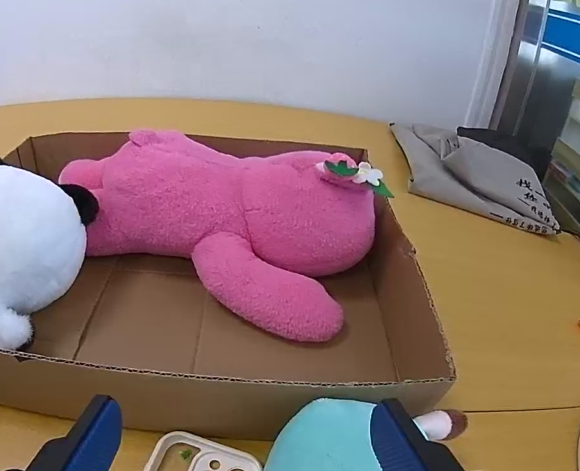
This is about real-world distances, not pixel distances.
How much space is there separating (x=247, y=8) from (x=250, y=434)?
2.834ft

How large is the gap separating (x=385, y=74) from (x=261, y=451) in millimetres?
888

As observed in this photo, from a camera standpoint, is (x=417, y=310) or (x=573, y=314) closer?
(x=417, y=310)

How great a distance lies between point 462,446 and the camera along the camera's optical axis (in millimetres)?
266

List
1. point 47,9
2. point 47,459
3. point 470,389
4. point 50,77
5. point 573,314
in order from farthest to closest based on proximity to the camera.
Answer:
point 50,77 → point 47,9 → point 573,314 → point 470,389 → point 47,459

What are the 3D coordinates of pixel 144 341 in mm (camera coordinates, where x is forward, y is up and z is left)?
(299, -85, 119)

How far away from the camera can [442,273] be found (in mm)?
456

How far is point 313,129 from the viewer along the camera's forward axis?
809 mm

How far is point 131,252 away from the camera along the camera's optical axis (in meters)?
0.382

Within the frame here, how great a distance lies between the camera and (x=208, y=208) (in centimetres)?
33.8

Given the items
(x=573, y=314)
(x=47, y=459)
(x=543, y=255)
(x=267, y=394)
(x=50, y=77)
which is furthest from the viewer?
(x=50, y=77)

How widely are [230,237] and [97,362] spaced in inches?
6.04

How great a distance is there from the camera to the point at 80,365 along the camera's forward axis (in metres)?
0.186

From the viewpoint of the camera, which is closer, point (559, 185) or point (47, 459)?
point (47, 459)

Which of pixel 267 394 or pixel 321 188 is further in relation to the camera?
pixel 321 188

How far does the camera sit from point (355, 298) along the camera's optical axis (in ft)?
1.259

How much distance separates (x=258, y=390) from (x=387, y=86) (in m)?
0.881

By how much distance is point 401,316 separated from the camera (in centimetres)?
32.2

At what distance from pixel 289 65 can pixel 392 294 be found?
2.324 ft

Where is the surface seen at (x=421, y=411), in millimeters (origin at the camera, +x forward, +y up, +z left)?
(244, -118, -95)

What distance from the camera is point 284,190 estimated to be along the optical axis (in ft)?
1.126

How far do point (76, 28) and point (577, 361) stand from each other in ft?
3.791

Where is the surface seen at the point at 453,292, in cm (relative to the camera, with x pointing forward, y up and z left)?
(43.0, -6.0, -19.2)
